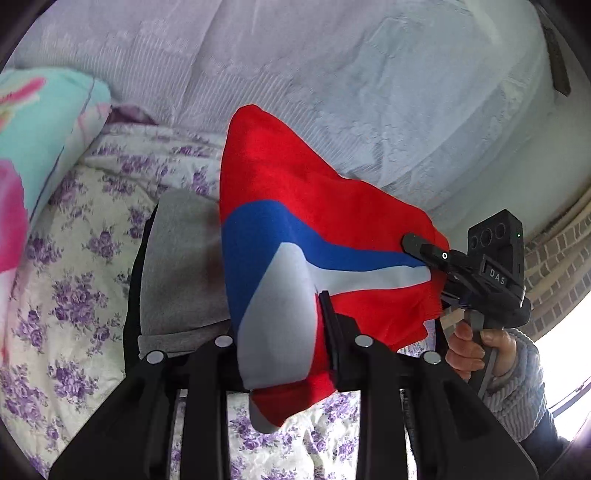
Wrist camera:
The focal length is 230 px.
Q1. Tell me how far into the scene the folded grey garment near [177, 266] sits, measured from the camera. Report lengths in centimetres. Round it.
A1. Approximately 18 centimetres.

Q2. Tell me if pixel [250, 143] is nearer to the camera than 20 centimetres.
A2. Yes.

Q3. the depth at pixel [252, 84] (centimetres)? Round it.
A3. Approximately 29 centimetres.

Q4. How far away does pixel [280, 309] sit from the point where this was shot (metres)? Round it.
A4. Approximately 0.08 metres.

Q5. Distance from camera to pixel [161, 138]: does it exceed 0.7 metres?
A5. No.

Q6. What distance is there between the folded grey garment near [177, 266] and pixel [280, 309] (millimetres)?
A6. Approximately 142 millimetres.

